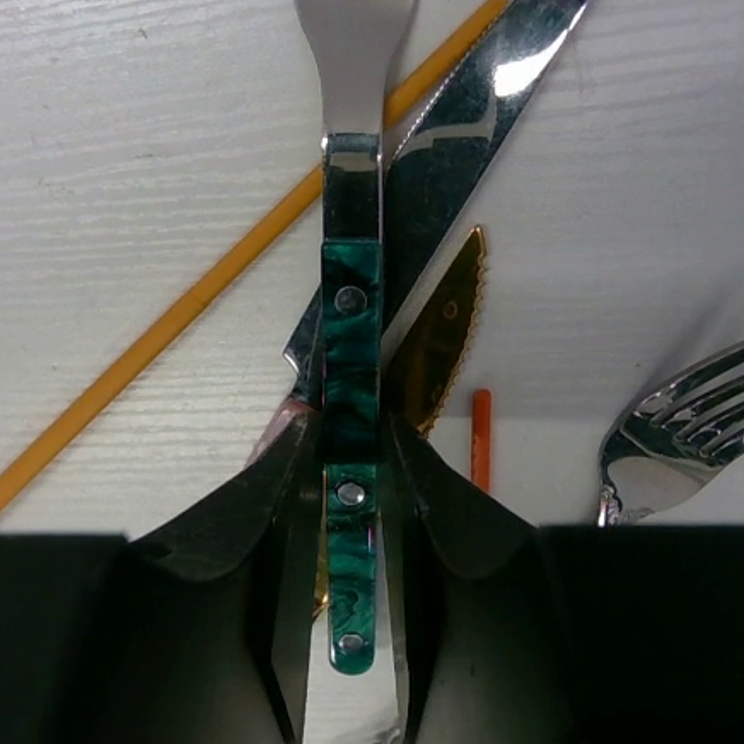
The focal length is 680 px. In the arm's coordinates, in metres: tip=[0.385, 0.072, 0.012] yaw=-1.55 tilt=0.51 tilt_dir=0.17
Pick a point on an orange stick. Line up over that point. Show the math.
Orange stick: at (444, 60)
Going straight down, the gripper lands at: (349, 425)
Offset right in the image ≈ 0.019 m
Offset up in the image ≈ 0.075 m
Image right, in the arm's axes = (cos(yaw), sin(yaw)) = (cos(-1.55), sin(-1.55)) = (0.021, -1.000)
Image up, in the arm's axes = (-sin(yaw), cos(yaw)) = (1.000, 0.021)
Move = offset right × image right + offset up × image up = 0.019 × (0.021, -1.000) + 0.075 × (1.000, 0.021) = (0.075, -0.017) m
New position = tip + move = (0.385, 0.072) + (0.075, -0.017) = (0.460, 0.055) m
Length of the move = √(0.075² + (-0.017)²) = 0.077 m
Lined up before moving (within 0.02 m)? 0.077 ≥ 0.02, so no
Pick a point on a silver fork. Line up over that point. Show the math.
Silver fork: at (683, 432)
Going straight down, the gripper lands at: (349, 425)
Offset right in the image ≈ 0.073 m
Offset up in the image ≈ -0.002 m
Image right, in the arm's axes = (cos(yaw), sin(yaw)) = (cos(-1.55), sin(-1.55)) = (0.021, -1.000)
Image up, in the arm's axes = (-sin(yaw), cos(yaw)) = (1.000, 0.021)
Move = offset right × image right + offset up × image up = 0.073 × (0.021, -1.000) + (-0.002) × (1.000, 0.021) = (0.000, -0.073) m
New position = tip + move = (0.385, 0.072) + (0.000, -0.073) = (0.385, -0.001) m
Length of the move = √(0.000² + (-0.073)²) = 0.073 m
Lined up before moving (within 0.02 m)? 0.073 ≥ 0.02, so no
